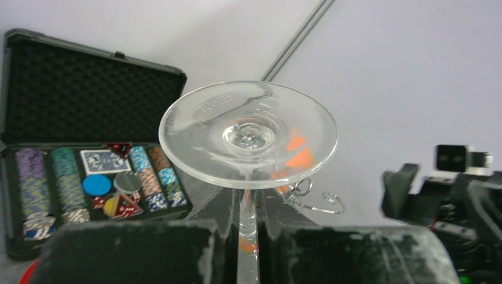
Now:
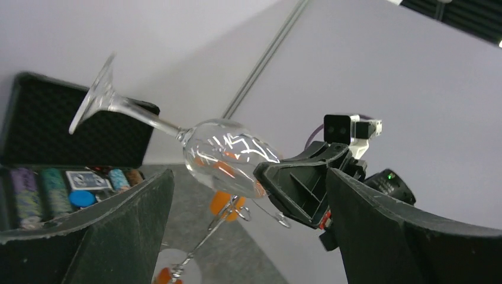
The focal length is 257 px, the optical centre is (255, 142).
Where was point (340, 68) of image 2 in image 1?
[425, 30]
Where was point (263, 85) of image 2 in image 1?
[313, 47]
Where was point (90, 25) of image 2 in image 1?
out of view
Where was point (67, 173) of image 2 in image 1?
[82, 152]
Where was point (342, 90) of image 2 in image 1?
[422, 62]
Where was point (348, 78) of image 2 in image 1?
[435, 45]
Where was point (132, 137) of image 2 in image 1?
[155, 108]
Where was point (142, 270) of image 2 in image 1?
on the gripper
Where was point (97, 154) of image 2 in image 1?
[116, 129]
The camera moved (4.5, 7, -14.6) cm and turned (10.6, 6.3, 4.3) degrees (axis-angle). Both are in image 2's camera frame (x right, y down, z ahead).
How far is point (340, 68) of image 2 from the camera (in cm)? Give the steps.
Match in image 1: (425, 30)
Lens distortion: small
With the camera's turn undone = (425, 30) rotated by (-10.6, -6.3, -4.3) degrees = (372, 78)
Parallax in x = 372 - 340 = 32 px
Pixels from centre = 372 - 255 = 117 px
Depth = (focal length * move right - pixels from centre * move ahead) / parallax = (257 * 4.5 - 117 * (-14.6)) / 32 = (1156.5 - (-1708.2)) / 32 = 2864.7 / 32 = 89.5 cm
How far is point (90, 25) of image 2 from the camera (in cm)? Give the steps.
Match in image 1: out of view, so can't triangulate
Estimated depth ~ 57.1 cm
